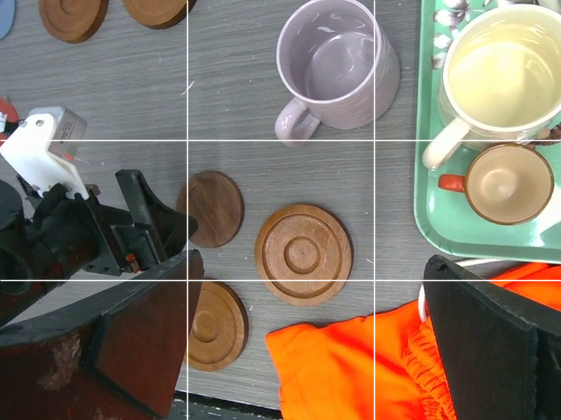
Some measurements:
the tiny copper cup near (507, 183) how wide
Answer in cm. 6.5 cm
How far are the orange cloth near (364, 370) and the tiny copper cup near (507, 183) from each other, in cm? 22.6 cm
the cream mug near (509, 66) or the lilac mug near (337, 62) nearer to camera the cream mug
